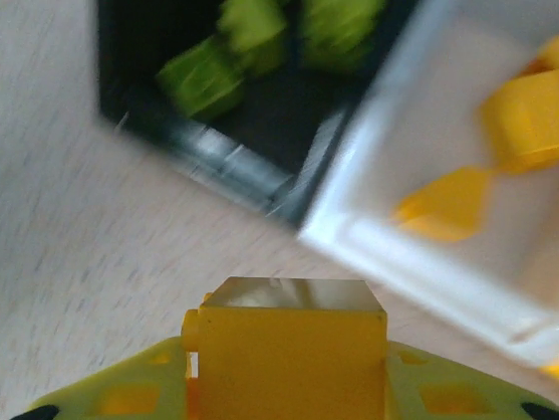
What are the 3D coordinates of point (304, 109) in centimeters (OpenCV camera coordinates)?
(1.4, -5.7, 22.5)

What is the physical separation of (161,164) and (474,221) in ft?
0.55

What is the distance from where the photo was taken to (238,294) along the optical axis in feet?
0.27

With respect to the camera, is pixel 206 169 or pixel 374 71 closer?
pixel 374 71

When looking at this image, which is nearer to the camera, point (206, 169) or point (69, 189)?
point (206, 169)

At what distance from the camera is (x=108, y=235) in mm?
219

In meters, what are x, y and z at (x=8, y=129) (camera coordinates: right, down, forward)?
(-0.163, -0.048, 0.235)

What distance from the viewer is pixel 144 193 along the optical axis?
223 mm

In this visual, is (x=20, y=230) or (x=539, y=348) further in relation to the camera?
(x=20, y=230)

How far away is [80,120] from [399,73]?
18.6 cm

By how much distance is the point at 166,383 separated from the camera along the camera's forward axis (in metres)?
0.07

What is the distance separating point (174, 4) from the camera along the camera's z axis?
198 millimetres

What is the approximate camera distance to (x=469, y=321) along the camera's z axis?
0.554 feet

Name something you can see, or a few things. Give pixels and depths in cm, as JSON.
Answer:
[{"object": "yellow-orange brick", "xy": [290, 344], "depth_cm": 7.3}]

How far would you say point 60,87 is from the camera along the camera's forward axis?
240 millimetres

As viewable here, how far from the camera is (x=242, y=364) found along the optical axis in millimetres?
73

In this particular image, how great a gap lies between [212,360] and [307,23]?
178mm

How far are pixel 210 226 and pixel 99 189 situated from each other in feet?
0.22
